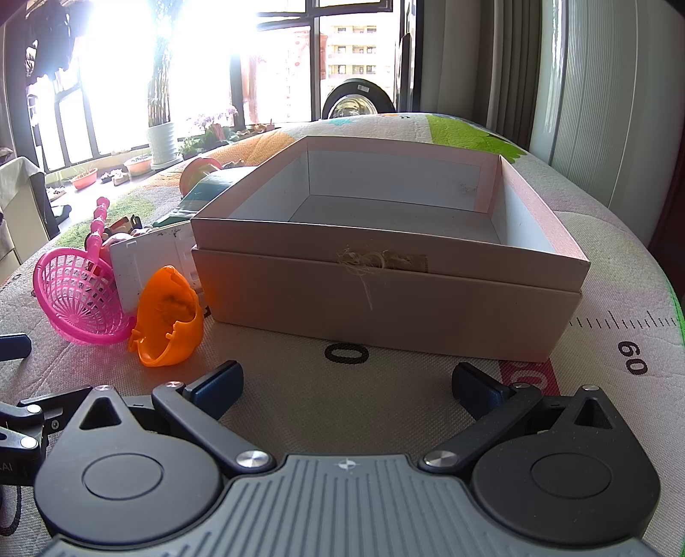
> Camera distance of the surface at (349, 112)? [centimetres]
158 cm
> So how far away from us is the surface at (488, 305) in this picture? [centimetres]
13 cm
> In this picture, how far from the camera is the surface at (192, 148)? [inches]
86 in
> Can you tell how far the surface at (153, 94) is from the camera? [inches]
76 in
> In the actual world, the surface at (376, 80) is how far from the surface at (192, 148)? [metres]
1.55 m
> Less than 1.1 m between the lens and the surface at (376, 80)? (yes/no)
no
